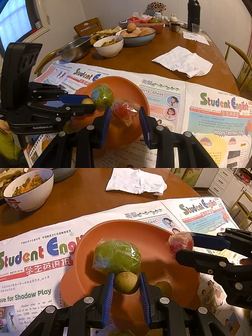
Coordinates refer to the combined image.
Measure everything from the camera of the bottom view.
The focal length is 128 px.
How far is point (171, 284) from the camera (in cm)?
15.7
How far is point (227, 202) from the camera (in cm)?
210.0
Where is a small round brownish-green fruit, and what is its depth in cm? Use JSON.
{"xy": [126, 282], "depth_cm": 10.9}
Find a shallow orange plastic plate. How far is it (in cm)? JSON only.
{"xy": [146, 236], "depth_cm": 18.5}
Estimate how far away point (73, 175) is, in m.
0.297
